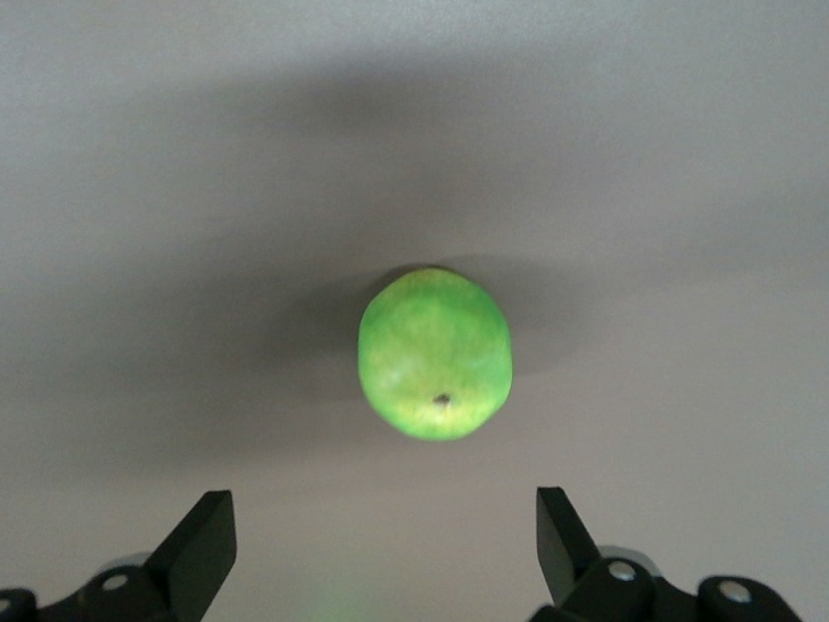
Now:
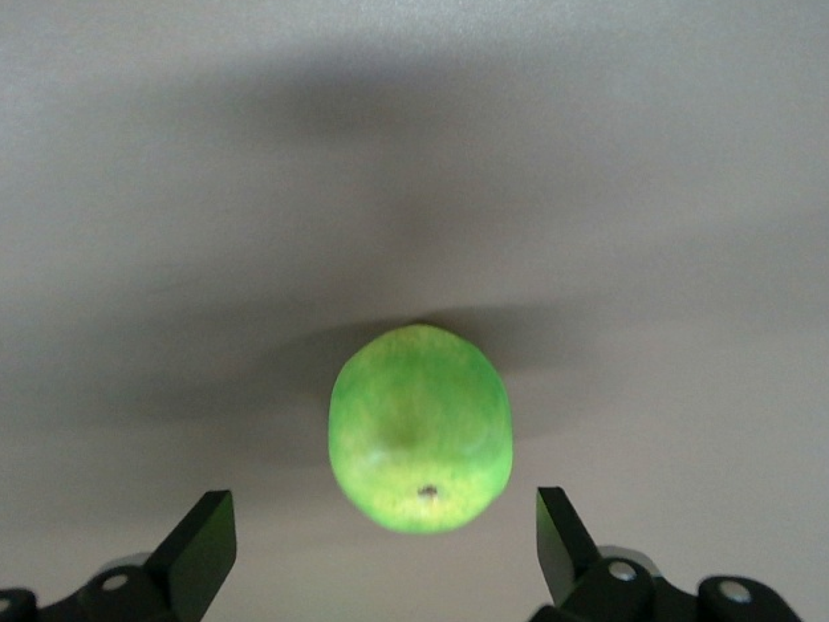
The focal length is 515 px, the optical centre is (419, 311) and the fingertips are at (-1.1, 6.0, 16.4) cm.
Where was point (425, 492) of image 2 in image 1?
[440, 400]
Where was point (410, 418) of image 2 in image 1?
[428, 337]
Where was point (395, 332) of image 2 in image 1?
[413, 273]
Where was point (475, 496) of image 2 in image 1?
[481, 403]
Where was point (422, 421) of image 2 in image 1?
[438, 339]
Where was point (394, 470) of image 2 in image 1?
[415, 379]
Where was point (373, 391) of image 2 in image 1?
[397, 316]
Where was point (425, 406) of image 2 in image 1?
[440, 327]
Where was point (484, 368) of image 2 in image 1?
[489, 302]
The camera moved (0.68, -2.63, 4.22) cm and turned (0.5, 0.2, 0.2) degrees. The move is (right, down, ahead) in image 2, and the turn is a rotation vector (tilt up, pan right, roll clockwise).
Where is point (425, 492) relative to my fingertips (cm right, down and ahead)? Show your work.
Same point in image 1: (440, 400)
Lens distortion: small
Corrected for the turn = (440, 400) rotated by (-0.5, -0.2, -0.2) degrees = (439, 405)
Disparity in y = 405 − 492 = -87 px
Pixels from centre = 405 − 311 = 94 px
Depth = (focal length × move down − pixels from centre × move ahead) / disparity = (515 × (-2.63) − 94 × 4.22) / (-87) = (-1354.45 − 396.68) / (-87) = -1751.13 / (-87) = 20.1 cm
Right of the camera = (x − centre x) × depth / focal length = (425 − 419) × 20.1 / 515 = 0.2 cm
Down from the camera = (y − centre y) × depth / focal length = (492 − 311) × 20.1 / 515 = 7.1 cm
Offset = (right, down, depth) − fingertips = (0.2, 7.1, 20.1) − (-1.1, 6.0, 16.4) = (1.3, 1.1, 3.7) cm
Is that point where the fingertips would close? no
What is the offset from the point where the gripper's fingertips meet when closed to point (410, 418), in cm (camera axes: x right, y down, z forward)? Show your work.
Same point in image 1: (428, 337)
Lens distortion: small
Corrected for the turn = (428, 337) rotated by (-0.5, -0.2, -0.2) degrees = (426, 341)
Disparity in y = 341 − 418 = -77 px
Pixels from centre = 341 − 311 = 30 px
Depth = (focal length × move down − pixels from centre × move ahead) / disparity = (515 × (-2.63) − 30 × 4.22) / (-77) = (-1354.45 − 126.6) / (-77) = -1481.05 / (-77) = 19.2 cm
Right of the camera = (x − centre x) × depth / focal length = (410 − 419) × 19.2 / 515 = -0.3 cm
Down from the camera = (y − centre y) × depth / focal length = (418 − 311) × 19.2 / 515 = 4.0 cm
Offset = (right, down, depth) − fingertips = (-0.3, 4.0, 19.2) − (-1.1, 6.0, 16.4) = (0.8, -2.0, 2.8) cm
Is that point where the fingertips would close? no
